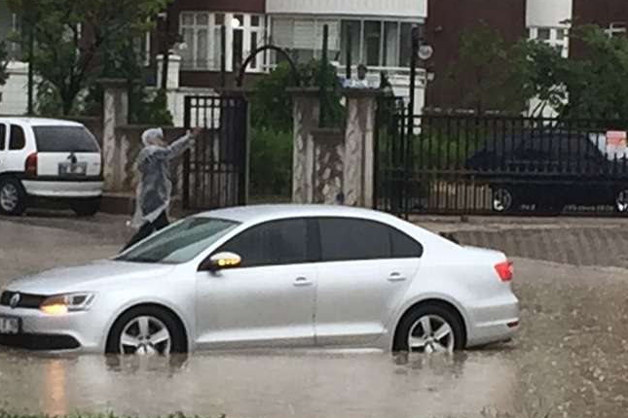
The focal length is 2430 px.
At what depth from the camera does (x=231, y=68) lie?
6068 centimetres

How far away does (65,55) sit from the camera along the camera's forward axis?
4898 centimetres

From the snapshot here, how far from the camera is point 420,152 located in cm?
4070

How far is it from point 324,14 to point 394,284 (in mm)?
40248

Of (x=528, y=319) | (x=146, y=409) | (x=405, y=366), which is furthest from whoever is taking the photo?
(x=528, y=319)

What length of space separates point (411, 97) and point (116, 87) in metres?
5.45

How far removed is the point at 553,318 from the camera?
25179mm

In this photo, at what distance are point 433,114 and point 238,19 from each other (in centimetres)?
2082

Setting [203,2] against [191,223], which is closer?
[191,223]

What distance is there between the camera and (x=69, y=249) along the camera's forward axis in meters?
34.0

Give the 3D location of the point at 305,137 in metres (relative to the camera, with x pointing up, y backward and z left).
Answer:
(1.21, -40.95, 0.15)

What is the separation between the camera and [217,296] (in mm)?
19821

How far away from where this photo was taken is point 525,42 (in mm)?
55545

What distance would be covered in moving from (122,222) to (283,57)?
16.4 metres

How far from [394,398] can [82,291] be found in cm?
352

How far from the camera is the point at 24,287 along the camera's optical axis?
20024mm

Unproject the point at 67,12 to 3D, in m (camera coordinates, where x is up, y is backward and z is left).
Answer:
(4.03, -49.62, 5.04)

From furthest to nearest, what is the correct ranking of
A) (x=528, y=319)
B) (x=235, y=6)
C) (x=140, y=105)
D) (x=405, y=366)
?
(x=235, y=6)
(x=140, y=105)
(x=528, y=319)
(x=405, y=366)

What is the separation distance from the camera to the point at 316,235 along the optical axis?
20489 mm

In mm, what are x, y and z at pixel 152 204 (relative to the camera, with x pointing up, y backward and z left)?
(50, -27303, 1820)

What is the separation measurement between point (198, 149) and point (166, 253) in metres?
22.2

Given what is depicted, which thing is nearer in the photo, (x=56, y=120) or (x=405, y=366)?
(x=405, y=366)

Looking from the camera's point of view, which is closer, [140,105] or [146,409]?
[146,409]
